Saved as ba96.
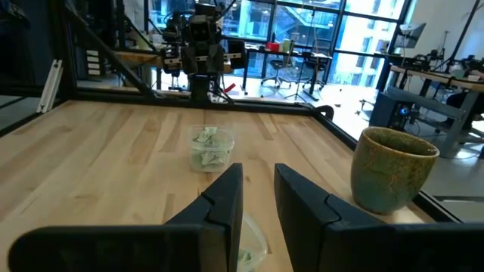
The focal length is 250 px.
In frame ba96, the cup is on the right.
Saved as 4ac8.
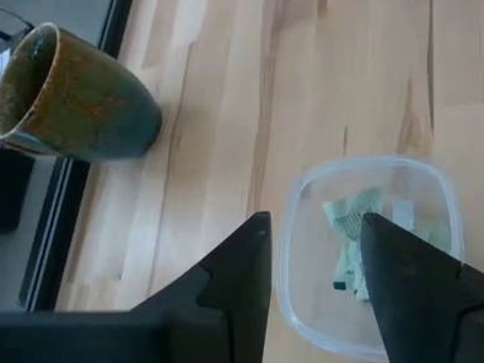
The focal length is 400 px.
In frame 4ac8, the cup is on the left.
